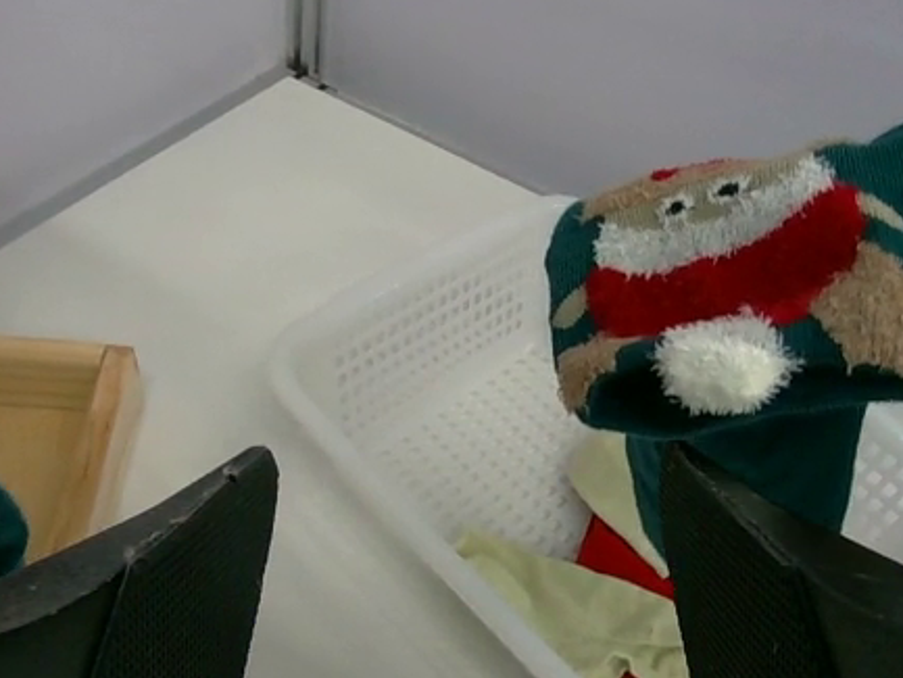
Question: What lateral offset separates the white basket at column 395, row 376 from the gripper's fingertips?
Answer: 4 cm to the left.

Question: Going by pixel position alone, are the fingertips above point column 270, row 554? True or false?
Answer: True.

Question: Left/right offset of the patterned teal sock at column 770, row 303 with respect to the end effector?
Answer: 5 cm to the right.

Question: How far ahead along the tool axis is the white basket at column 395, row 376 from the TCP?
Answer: About 24 cm.

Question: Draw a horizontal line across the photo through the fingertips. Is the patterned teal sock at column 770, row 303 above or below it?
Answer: Above.

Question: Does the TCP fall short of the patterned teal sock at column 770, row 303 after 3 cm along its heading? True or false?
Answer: False.

